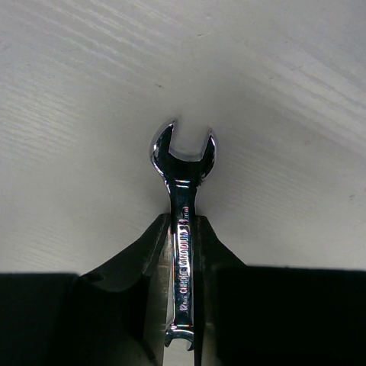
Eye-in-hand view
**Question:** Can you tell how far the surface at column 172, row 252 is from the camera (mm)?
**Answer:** 147 mm

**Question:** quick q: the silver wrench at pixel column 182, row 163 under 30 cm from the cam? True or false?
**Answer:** true

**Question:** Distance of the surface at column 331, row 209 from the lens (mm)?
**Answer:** 148 mm

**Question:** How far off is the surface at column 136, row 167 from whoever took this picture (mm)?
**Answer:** 136 mm

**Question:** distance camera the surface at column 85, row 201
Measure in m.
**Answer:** 0.144 m

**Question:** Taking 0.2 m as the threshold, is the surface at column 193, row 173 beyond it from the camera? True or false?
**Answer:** false

